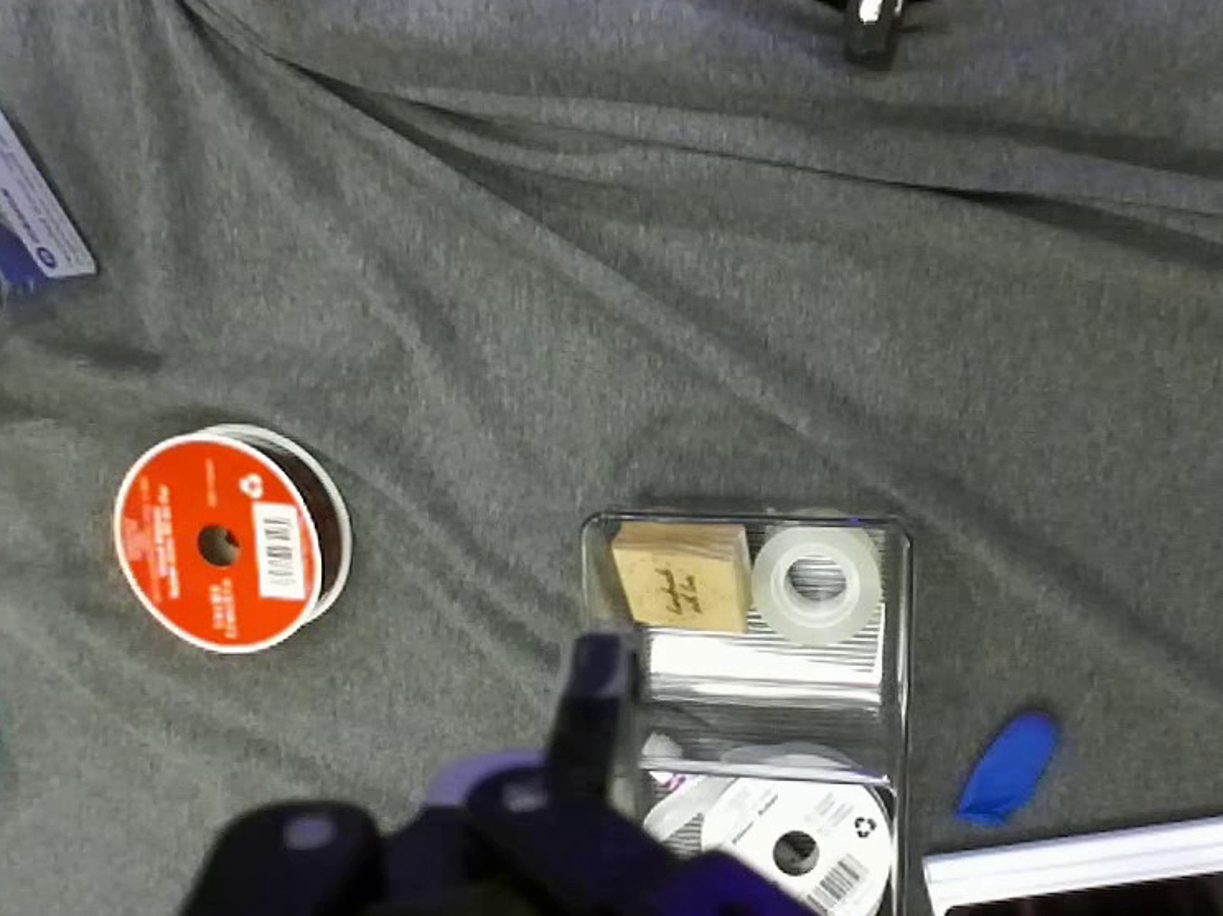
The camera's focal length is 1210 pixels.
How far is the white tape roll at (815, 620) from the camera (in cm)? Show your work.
Physical size ≈ 5.3 cm
Edge pixels: (754, 586), (880, 586)
Apparent size = 880 - 754 = 126 px
Depth = focal length · physical size / apparent size = 1210 · 5.3 / 126 = 50.9 cm
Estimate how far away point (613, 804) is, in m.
0.116
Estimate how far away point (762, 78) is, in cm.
46.0
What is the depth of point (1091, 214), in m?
0.460
